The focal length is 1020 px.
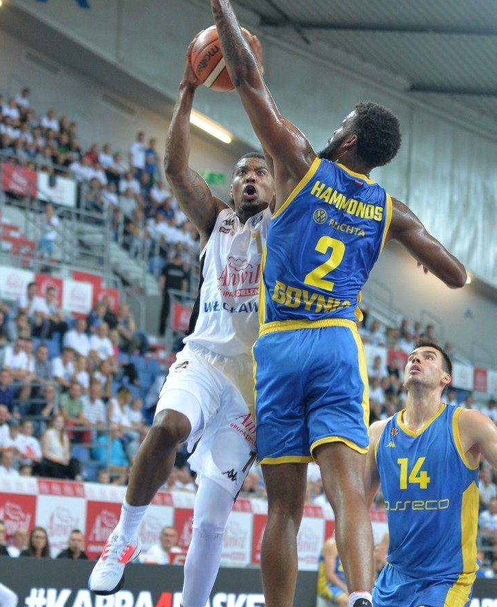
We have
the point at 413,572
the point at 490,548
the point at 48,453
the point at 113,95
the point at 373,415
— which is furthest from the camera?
the point at 113,95

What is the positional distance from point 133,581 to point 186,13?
1844 centimetres

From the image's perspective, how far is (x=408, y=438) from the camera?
645 centimetres

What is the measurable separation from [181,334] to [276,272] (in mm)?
14926

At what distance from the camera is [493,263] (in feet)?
95.8

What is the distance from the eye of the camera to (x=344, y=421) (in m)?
4.68

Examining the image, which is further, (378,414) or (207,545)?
(378,414)

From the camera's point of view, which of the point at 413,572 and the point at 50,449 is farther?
the point at 50,449

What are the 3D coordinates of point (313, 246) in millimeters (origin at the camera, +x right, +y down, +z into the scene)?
(305, -268, 4812)

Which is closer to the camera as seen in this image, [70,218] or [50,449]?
[50,449]

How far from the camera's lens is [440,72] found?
2619cm

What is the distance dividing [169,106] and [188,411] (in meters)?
20.8

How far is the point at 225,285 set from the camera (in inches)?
214

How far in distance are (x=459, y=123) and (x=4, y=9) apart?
12.9 metres

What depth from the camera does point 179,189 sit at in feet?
17.9

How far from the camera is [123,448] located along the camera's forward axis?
1472 cm

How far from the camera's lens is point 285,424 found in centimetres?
480

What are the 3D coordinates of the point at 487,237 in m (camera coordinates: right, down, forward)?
(6.81, -1.89, 29.07)

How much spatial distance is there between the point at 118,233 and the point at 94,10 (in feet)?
19.3

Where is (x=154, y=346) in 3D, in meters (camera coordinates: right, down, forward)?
(-1.72, 0.79, 18.64)

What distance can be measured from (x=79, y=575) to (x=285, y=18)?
19450 millimetres

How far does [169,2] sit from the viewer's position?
80.5ft

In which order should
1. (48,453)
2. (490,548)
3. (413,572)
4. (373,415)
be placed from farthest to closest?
(373,415)
(490,548)
(48,453)
(413,572)
